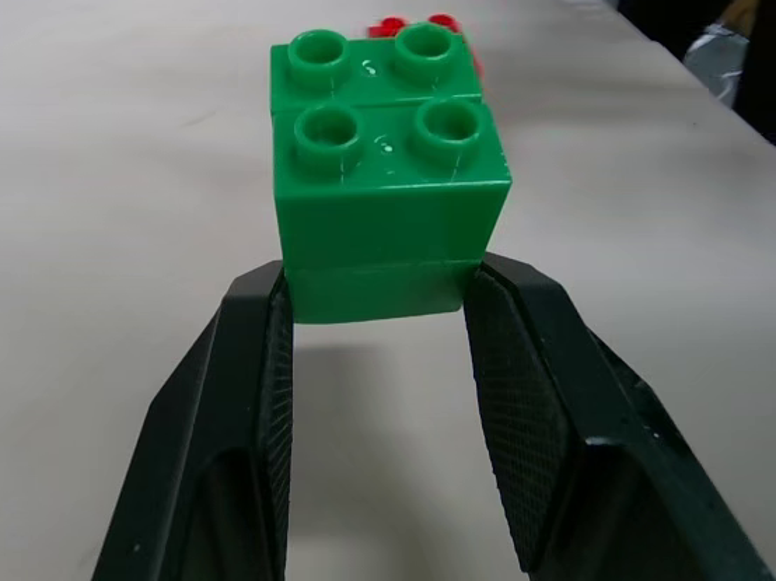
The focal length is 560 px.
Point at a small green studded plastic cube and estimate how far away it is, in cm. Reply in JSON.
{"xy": [394, 181], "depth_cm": 7.7}
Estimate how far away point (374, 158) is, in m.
0.080
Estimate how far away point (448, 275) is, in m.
0.092
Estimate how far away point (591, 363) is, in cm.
6.4
